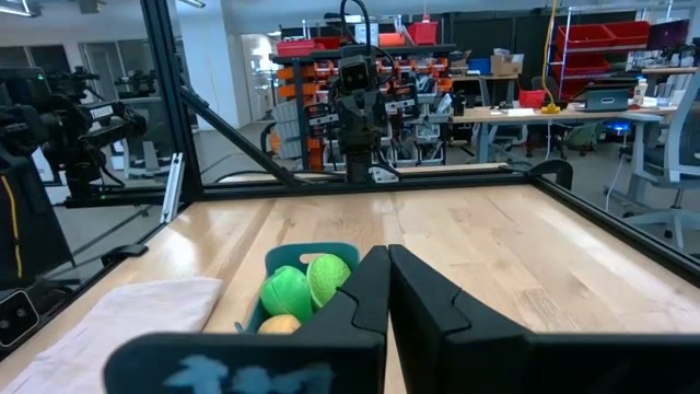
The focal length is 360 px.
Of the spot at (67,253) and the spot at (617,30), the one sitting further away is the spot at (617,30).
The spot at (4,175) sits 0.55 m from the camera.
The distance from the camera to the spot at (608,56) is 3.26 m.
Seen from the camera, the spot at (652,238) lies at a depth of 0.45 m.
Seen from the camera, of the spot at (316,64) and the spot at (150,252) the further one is the spot at (316,64).
